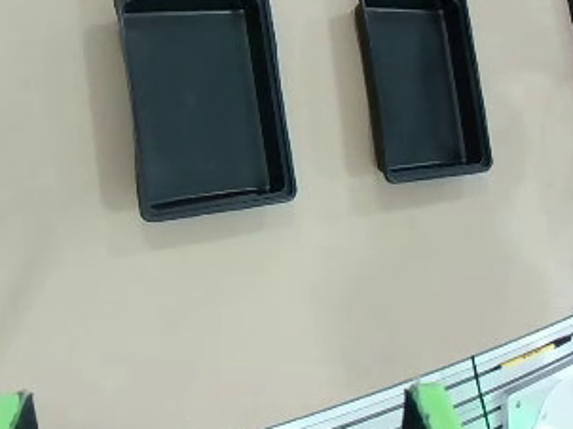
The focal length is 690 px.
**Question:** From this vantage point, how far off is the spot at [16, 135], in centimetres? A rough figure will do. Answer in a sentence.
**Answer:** Measured from the camera, the spot at [16, 135] is 51 centimetres away.

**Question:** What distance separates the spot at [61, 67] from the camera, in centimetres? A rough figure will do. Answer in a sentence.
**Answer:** The spot at [61, 67] lies at roughly 52 centimetres from the camera.

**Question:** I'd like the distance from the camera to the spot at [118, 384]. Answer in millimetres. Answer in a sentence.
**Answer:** The camera sees the spot at [118, 384] at a depth of 544 millimetres.

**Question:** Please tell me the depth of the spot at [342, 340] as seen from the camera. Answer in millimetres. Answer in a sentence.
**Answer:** Looking through the camera, the spot at [342, 340] is about 641 millimetres away.

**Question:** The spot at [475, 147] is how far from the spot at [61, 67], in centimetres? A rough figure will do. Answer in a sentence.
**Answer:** As the crow flies, the spot at [61, 67] to the spot at [475, 147] is 42 centimetres.

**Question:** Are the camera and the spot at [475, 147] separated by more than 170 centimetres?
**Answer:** no

